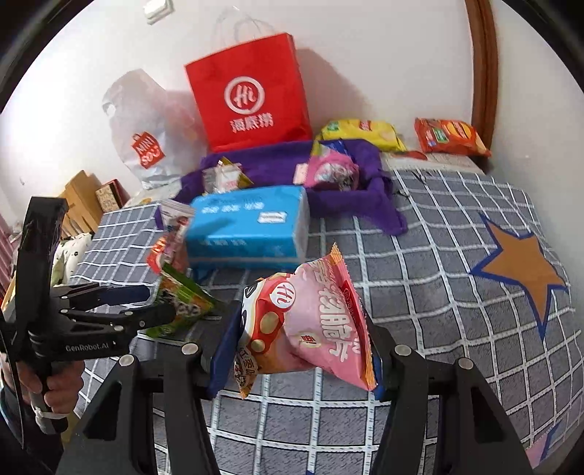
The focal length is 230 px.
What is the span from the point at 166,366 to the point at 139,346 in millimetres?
196

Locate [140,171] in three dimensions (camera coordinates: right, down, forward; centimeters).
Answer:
(-41.8, -20.6, 47.0)

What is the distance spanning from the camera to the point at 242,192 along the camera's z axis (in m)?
0.263

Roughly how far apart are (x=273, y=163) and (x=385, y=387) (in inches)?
17.20

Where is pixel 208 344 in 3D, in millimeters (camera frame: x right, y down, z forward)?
(-35, 39, 80)

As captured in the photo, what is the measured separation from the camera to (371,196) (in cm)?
25.6

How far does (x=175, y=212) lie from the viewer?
0.633ft

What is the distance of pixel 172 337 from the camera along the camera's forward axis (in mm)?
196

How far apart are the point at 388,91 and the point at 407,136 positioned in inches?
5.14

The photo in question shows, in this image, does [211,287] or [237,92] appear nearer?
[211,287]

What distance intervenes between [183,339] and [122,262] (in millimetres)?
231

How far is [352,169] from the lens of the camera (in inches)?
10.95

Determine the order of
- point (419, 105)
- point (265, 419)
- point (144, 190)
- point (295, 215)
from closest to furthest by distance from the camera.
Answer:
point (265, 419) → point (295, 215) → point (419, 105) → point (144, 190)

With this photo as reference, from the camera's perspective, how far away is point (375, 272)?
220 millimetres

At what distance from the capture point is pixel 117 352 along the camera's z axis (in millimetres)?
106

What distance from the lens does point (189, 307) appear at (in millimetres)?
202

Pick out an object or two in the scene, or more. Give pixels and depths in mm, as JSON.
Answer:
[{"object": "pink crinkly snack bag", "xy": [313, 322], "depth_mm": 90}]

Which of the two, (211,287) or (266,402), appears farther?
(211,287)
